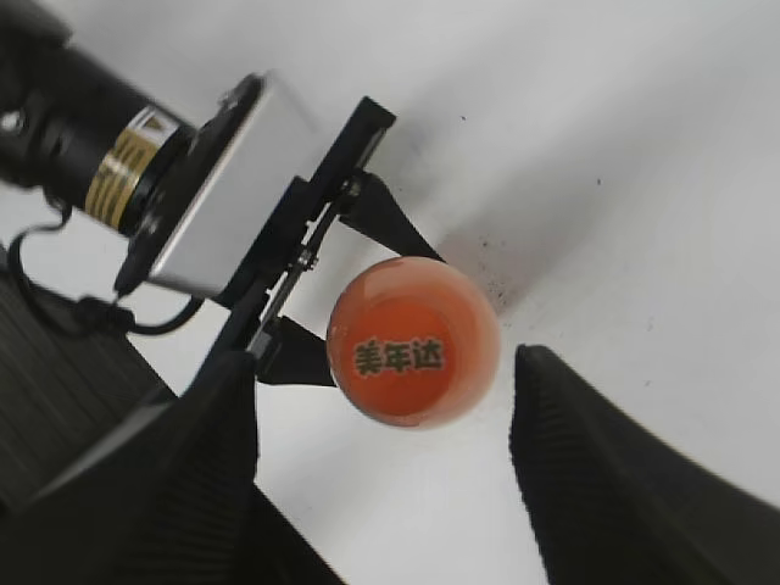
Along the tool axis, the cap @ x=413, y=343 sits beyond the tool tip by 2.9 centimetres.
